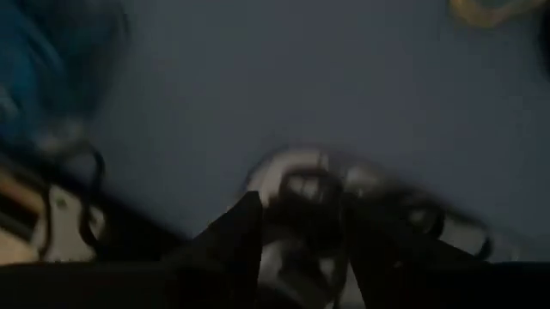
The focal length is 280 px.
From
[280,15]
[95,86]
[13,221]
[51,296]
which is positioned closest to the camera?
[51,296]

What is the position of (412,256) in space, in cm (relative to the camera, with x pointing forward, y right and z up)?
(6.0, 2.9, -2.2)

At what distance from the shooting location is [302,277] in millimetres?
257

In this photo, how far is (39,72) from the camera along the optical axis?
19.1 cm

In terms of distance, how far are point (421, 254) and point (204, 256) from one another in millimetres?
47

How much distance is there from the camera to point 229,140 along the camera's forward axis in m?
0.231

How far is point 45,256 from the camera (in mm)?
251

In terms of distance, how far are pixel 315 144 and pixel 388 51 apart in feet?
0.287

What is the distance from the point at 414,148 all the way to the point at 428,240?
171 mm

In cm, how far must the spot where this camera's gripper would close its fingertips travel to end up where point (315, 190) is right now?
12.8

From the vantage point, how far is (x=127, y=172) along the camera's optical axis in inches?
9.76

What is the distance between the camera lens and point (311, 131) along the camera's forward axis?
0.733 feet

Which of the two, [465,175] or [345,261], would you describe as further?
[345,261]

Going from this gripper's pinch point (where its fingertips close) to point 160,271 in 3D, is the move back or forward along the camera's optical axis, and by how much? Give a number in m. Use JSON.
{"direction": "back", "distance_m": 0.075}

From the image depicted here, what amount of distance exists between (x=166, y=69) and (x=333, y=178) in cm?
16.2

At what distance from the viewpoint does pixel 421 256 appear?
0.060 m

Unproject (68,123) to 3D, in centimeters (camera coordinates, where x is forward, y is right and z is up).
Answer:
(23.6, -17.9, 2.9)

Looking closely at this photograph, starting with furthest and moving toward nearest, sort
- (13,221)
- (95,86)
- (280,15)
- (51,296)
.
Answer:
(13,221)
(95,86)
(280,15)
(51,296)

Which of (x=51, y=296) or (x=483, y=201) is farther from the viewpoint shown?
(x=483, y=201)

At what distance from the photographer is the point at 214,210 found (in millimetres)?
250

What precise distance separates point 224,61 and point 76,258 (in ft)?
0.723

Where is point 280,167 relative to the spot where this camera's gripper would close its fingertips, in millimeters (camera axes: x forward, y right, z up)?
(124, -7, 10)

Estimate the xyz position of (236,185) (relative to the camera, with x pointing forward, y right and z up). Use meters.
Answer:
(0.242, -0.035, -0.025)

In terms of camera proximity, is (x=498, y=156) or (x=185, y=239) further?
(x=185, y=239)

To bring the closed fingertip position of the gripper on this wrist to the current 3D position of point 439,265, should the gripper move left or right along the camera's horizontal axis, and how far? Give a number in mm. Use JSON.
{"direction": "right", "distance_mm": 22}

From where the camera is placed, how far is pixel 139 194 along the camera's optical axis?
25.2 centimetres

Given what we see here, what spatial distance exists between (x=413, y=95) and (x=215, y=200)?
0.603 ft
